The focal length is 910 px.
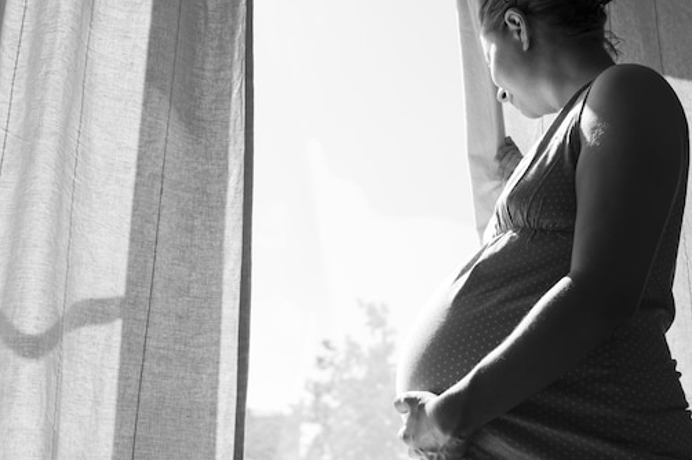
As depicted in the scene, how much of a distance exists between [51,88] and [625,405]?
35.1 inches

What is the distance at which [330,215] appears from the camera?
1683 mm

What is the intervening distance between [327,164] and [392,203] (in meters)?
0.16

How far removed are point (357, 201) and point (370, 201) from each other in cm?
3

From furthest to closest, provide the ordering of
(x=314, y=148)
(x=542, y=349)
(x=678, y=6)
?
(x=678, y=6)
(x=314, y=148)
(x=542, y=349)

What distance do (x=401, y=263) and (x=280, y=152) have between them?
0.33 metres

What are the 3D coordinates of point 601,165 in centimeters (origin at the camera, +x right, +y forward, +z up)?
(23, 84, 6)

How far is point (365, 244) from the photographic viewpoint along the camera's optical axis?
1720mm

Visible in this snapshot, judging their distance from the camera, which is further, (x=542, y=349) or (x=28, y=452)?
(x=28, y=452)

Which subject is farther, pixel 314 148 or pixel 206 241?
pixel 314 148

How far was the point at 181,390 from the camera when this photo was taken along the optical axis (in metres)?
1.25

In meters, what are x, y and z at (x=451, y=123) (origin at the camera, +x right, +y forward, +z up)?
(0.22, 1.91, 0.22)

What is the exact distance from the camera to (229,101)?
140 centimetres

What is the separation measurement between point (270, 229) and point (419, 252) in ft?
1.09

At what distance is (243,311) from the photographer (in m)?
1.32

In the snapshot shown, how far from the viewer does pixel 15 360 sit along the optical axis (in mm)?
1187

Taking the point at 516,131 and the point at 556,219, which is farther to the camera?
the point at 516,131

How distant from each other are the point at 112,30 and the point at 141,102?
121 millimetres

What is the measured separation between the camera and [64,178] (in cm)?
128

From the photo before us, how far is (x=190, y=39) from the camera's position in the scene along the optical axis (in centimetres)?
142

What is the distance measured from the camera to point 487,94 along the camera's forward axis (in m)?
1.68

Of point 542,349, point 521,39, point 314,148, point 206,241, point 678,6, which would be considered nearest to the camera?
point 542,349

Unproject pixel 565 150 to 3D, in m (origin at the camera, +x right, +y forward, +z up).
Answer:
(0.22, 0.90, 0.08)
